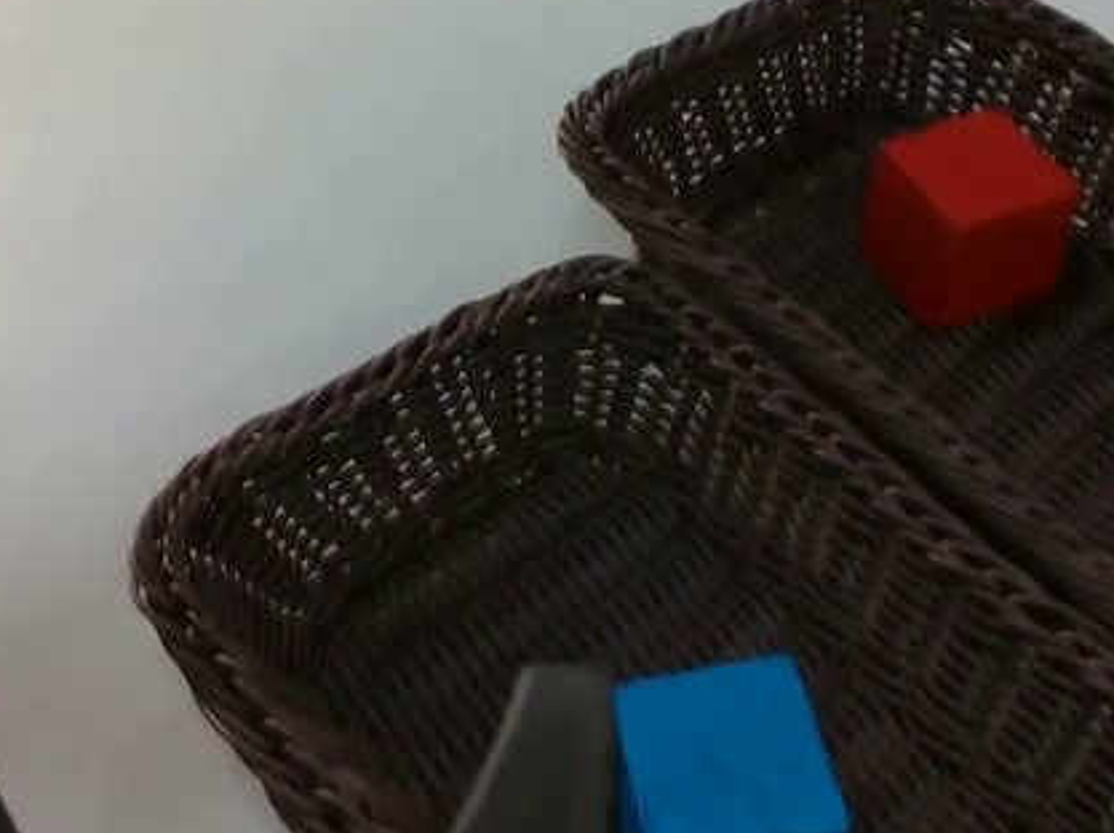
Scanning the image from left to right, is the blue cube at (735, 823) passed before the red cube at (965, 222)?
yes
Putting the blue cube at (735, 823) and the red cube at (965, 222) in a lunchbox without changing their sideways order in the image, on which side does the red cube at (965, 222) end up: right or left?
right
